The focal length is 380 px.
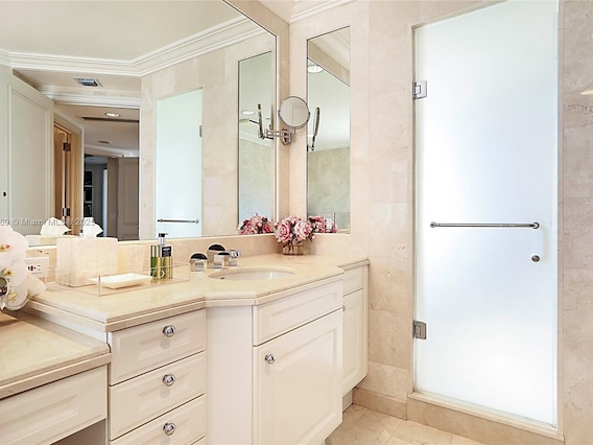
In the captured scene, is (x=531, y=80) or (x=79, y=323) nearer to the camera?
(x=79, y=323)

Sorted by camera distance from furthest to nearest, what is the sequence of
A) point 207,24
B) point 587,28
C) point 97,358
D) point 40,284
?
point 207,24
point 587,28
point 40,284
point 97,358

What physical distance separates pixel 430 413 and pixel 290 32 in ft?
7.95

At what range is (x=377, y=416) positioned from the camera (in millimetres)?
2072

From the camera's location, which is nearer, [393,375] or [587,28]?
[587,28]

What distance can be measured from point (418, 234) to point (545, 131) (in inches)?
29.8

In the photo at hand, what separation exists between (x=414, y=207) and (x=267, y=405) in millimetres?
1288

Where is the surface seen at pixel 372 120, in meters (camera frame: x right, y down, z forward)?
(0.43, -0.58, 2.13)

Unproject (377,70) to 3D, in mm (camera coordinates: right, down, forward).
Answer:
(455, -854, 2109)

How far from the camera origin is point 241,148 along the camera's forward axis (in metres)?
2.22

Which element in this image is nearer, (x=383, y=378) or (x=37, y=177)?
(x=37, y=177)

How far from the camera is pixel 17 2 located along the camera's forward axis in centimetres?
125

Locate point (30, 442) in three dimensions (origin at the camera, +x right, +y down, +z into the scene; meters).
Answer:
(-0.54, 0.45, 0.76)

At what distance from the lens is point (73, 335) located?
3.14 ft

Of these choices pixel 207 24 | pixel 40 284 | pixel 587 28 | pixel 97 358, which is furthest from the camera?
pixel 207 24

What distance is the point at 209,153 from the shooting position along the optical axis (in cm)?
199

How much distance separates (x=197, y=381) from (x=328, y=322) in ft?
2.03

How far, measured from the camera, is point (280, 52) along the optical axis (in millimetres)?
2388

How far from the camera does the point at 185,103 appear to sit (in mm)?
1804

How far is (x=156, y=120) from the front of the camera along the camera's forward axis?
5.40ft

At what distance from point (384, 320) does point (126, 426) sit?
1.48 m

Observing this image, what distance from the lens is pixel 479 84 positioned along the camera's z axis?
189cm

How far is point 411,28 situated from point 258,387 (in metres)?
1.92
